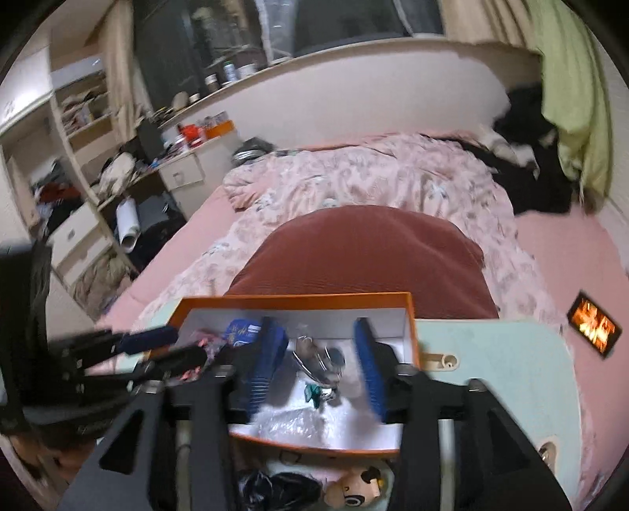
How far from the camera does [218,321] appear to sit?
0.257 metres

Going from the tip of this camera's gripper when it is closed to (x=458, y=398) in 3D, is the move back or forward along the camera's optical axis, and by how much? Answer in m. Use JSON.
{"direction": "back", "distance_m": 0.068}

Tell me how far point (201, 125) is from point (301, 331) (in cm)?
167.7

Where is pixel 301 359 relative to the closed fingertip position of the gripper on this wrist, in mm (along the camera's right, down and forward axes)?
(-9, 29, 27)

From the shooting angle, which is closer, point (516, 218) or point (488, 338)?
point (488, 338)

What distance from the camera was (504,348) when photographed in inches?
7.00

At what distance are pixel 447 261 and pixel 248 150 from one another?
1.373 m

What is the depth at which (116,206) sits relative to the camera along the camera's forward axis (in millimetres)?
1345

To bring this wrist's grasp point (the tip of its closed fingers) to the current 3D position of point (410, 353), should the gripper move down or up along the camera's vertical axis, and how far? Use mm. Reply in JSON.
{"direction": "down", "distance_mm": 33}

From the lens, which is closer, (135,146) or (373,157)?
(373,157)

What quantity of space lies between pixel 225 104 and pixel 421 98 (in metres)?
1.150

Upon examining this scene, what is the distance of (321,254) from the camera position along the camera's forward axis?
0.294 meters

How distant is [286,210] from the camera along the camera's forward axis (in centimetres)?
69.4

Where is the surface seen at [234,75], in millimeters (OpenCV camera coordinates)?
(-484, -1155, 1089)

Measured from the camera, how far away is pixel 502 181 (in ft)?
2.055

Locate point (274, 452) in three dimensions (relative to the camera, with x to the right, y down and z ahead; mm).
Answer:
(-34, 164, 161)

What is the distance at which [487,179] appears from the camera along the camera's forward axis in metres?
0.642

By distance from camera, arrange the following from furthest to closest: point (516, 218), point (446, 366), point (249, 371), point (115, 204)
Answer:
point (115, 204) → point (516, 218) → point (446, 366) → point (249, 371)

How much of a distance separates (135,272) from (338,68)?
6.334ft

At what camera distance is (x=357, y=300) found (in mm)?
204

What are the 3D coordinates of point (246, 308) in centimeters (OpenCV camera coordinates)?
(-6.8, 4.6, 23.7)

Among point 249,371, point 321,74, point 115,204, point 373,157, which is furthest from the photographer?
point 115,204

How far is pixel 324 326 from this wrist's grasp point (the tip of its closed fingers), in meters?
0.099

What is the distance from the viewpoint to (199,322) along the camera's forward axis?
26.3cm

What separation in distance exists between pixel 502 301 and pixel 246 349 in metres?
0.405

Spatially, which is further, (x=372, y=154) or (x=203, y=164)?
(x=203, y=164)

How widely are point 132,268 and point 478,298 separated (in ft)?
6.599
